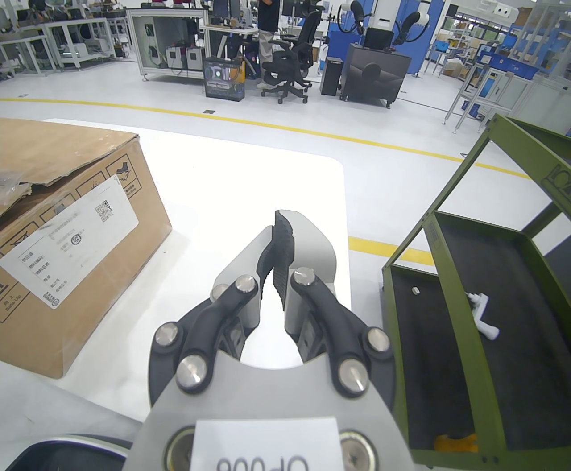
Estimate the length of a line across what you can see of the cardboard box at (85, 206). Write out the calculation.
Real span ≈ 25.0 cm
Edges: (85, 127), (85, 341)
Apparent span = 341 − 127 = 214 px
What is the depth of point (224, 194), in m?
0.441
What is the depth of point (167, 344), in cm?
6.6
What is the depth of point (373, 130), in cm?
235.5
